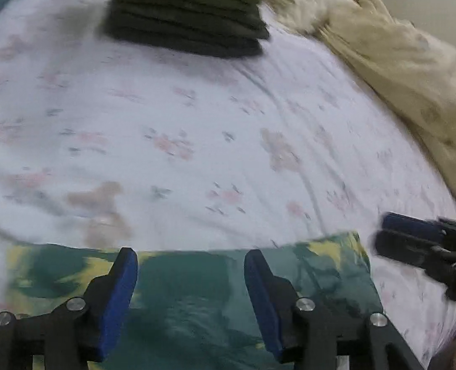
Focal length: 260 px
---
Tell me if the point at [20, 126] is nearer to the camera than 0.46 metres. Yes.
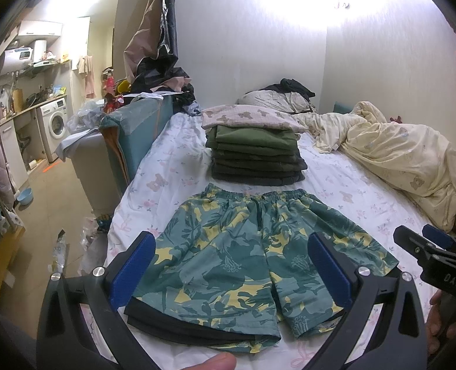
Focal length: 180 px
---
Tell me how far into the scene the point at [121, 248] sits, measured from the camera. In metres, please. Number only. 0.303
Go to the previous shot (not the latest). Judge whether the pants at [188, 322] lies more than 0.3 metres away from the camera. No.
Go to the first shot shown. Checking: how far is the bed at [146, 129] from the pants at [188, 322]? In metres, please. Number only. 0.213
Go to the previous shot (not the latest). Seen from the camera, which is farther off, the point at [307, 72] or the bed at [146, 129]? point at [307, 72]
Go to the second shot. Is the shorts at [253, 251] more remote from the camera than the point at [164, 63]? No.
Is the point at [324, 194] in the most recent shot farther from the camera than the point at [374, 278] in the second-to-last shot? Yes.
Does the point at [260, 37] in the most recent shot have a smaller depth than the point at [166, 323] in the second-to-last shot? No.
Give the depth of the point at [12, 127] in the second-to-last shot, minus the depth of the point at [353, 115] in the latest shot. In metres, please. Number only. -0.633
